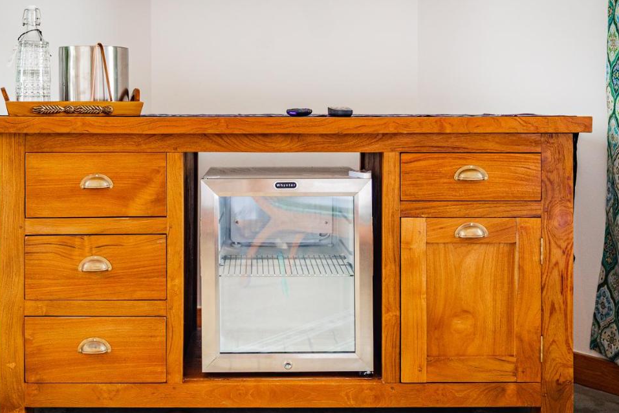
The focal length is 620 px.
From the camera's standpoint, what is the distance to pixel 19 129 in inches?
61.3

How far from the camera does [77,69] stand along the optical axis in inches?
68.6

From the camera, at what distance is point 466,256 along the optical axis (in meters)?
1.66

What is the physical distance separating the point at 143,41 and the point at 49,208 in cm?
111

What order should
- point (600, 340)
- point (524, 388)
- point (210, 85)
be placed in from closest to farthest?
point (524, 388)
point (600, 340)
point (210, 85)

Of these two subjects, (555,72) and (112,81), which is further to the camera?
(555,72)

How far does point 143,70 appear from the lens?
2482 mm

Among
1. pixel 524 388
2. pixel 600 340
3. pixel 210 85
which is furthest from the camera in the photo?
pixel 210 85

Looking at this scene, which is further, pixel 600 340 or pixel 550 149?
pixel 600 340

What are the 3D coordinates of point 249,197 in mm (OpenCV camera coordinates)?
(-160, -25, 1669)

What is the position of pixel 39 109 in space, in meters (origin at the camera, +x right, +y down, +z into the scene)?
(-0.71, -0.25, 1.62)

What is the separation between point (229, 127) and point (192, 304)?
0.77m

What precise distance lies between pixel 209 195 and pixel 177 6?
118cm

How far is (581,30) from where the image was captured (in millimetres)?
2076

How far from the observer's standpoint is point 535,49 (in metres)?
2.17

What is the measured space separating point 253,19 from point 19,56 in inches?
39.7

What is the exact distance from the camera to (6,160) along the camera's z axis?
1582 millimetres

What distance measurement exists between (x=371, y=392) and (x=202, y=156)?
1.23 m

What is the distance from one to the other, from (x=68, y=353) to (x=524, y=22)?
1802mm

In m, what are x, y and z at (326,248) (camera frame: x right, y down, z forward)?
(0.05, 0.12, 1.73)

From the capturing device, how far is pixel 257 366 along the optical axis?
5.52 ft

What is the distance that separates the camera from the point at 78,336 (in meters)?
1.60
